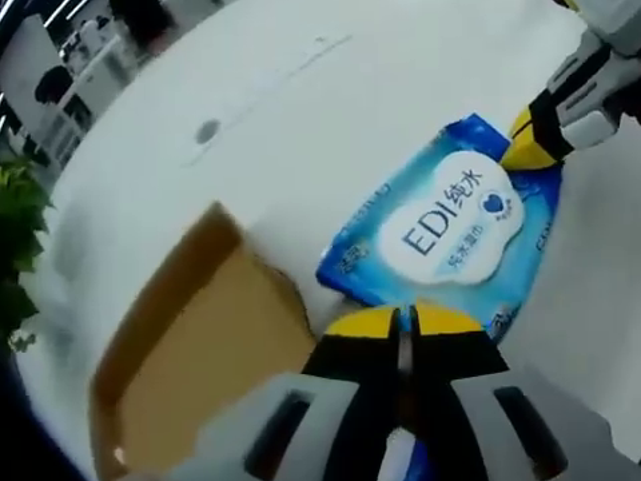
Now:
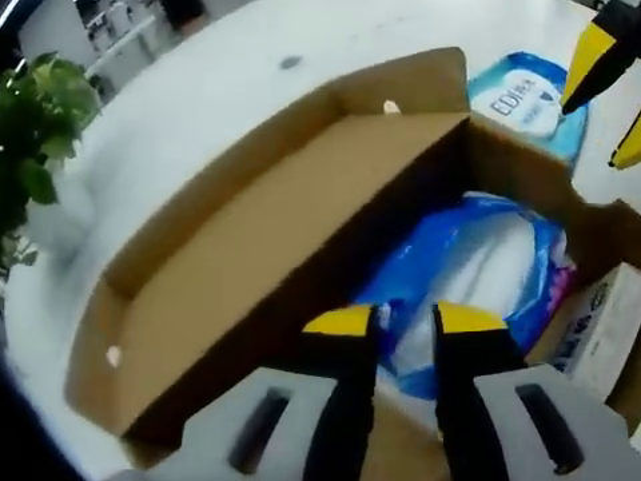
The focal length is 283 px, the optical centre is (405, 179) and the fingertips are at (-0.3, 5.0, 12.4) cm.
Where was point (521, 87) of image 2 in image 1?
[458, 190]
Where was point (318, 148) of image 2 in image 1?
[219, 285]
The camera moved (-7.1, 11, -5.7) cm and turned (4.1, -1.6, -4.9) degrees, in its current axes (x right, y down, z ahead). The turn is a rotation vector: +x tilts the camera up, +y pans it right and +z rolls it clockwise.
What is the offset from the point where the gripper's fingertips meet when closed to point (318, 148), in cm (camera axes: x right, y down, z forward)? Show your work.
In image 1: (219, 285)
Lens distortion: too large to triangulate
Estimated depth ≈ 21.5 cm
Right of the camera ≈ -6.9 cm
Down from the camera ≈ -2.4 cm
From the fingertips = (right, down, depth) - fingertips = (-6.9, -2.4, 21.5) - (-0.3, 5.0, 12.4) = (-6.6, -7.4, 9.1) cm
Between the fingers? no
